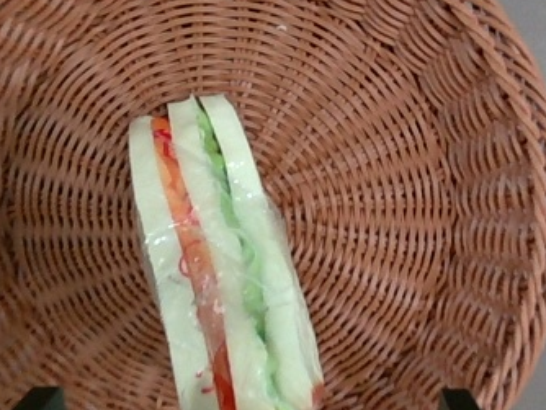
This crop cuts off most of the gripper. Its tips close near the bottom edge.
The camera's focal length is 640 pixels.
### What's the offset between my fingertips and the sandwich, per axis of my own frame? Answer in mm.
16 mm left, 12 mm up, 66 mm forward

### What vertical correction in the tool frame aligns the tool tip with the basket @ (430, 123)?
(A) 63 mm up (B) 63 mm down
A

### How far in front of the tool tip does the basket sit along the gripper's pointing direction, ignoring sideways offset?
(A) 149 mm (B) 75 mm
A

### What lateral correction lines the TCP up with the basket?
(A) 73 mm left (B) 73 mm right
B

